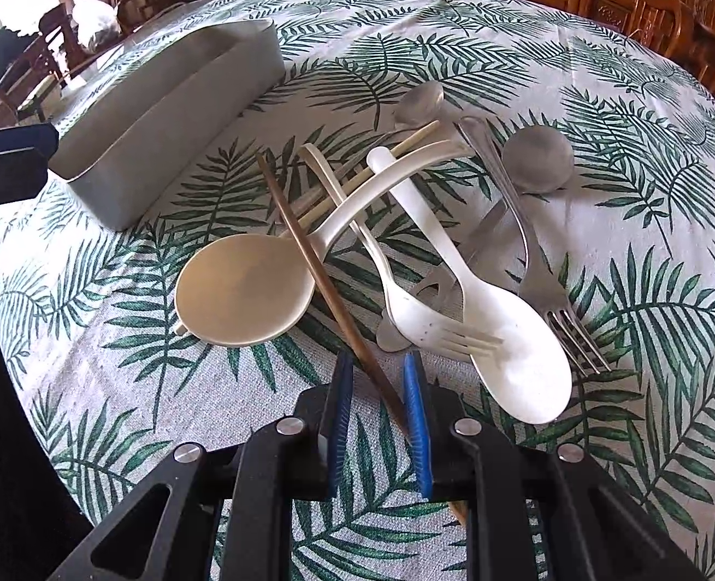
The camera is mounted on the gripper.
<question>distance camera the piled spoons at (495,326)
Give it in cm.</question>
<answer>Approximately 12.4 cm.</answer>
<question>the brown chopstick at (320,272) further from lens than the spot at pixel (155,68)
(yes/no)</question>
<answer>No.</answer>
<question>I'd like to know which is nearer the camera: the spot at pixel (335,106) or the spot at pixel (286,329).</question>
<answer>The spot at pixel (286,329).</answer>
<question>What's the depth to the spot at pixel (208,383) (cm)?</question>
<answer>Approximately 13.4 cm.</answer>
<question>Measure the straight-line distance from the brown chopstick at (320,272) to the piled spoons at (495,326). Give it in cm.</question>
<answer>Approximately 7.5 cm.</answer>
<question>How far away from the viewer does the spot at pixel (228,261) sit (cm)?</question>
<answer>Approximately 14.1 cm.</answer>
